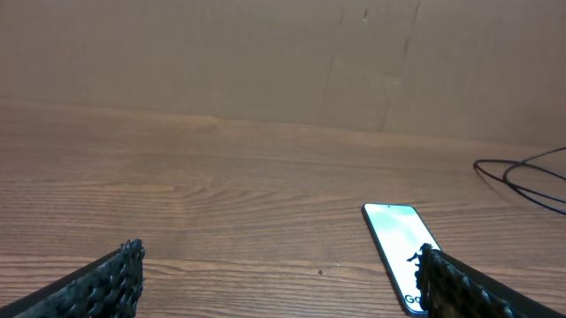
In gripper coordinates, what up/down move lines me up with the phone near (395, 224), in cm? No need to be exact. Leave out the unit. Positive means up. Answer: -16
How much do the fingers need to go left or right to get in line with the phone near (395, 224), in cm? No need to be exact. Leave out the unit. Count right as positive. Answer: 14
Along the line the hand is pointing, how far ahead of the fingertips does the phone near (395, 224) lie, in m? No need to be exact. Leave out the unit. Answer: 0.22
